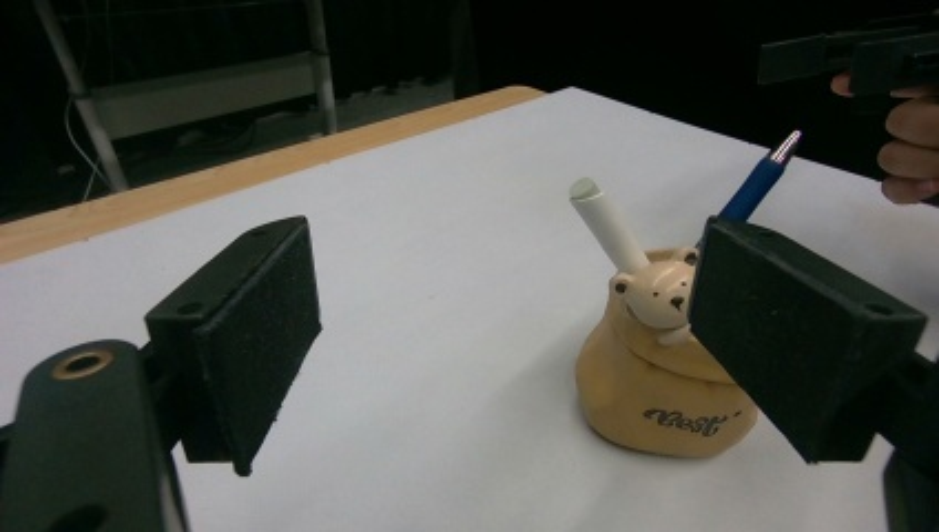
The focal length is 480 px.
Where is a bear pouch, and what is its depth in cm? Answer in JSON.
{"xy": [667, 404], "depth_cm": 20.6}
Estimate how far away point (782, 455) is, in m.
0.233
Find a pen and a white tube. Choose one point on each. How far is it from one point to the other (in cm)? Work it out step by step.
Pen: at (771, 167), depth ≈ 20.7 cm
White tube: at (605, 218), depth ≈ 18.0 cm
Offset across the image ≈ 8.4 cm
Depth offset = 20.7 - 18.0 = 2.7 cm
Distance = sqrt(offset across the image^2 + depth offset^2) = sqrt(8.4^2 + 2.7^2) = 8.8 cm
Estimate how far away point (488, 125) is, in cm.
56.4
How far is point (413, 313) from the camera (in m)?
0.305
